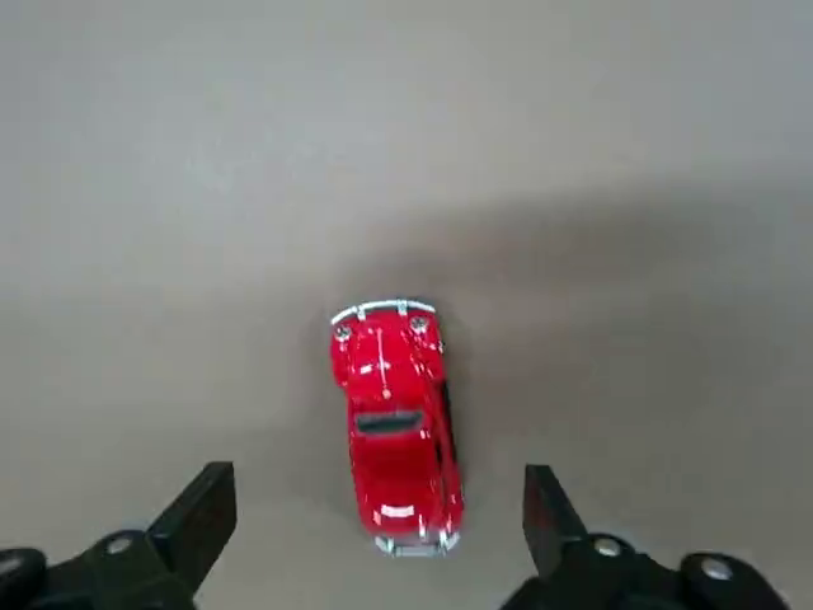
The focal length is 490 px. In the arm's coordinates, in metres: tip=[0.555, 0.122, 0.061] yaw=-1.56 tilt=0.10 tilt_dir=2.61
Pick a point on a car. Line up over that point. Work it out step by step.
Car: at (390, 427)
Going straight down, the gripper lands at: (392, 429)
Offset right in the picture ≈ 0.000 m
Offset up in the picture ≈ 0.001 m
Picture right, in the arm's axes = (cos(yaw), sin(yaw)) = (cos(-1.56), sin(-1.56)) = (0.011, -1.000)
Picture up, in the arm's axes = (-sin(yaw), cos(yaw)) = (1.000, 0.011)
Move = offset right · picture right + offset up · picture up = 0.000 · (0.011, -1.000) + 0.001 · (1.000, 0.011) = (0.001, 0.000) m
Goal = tip + move = (0.555, 0.122) + (0.001, 0.000) = (0.556, 0.122) m
Length of the move = √(0.001² + 0.000²) = 0.001 m
Lined up before moving (within 0.02 m)? 0.001 < 0.02, so yes
